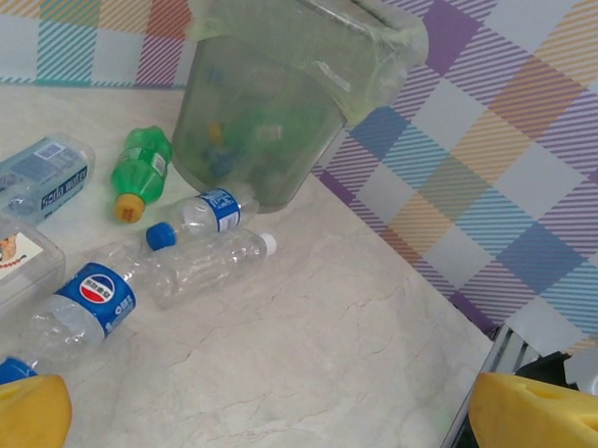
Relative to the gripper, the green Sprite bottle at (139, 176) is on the left.
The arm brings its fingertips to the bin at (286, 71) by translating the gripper 0.02 metres to the right, 0.05 metres up and 0.41 metres forward.
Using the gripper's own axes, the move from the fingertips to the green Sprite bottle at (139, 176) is 0.14 metres to the left, 0.05 metres down and 0.37 metres forward.
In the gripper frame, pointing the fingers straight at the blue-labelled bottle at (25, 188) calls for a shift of 0.22 metres to the left and 0.04 metres down.
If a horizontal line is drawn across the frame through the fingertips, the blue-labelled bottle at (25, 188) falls above it.
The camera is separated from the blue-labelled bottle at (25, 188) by 0.37 metres.
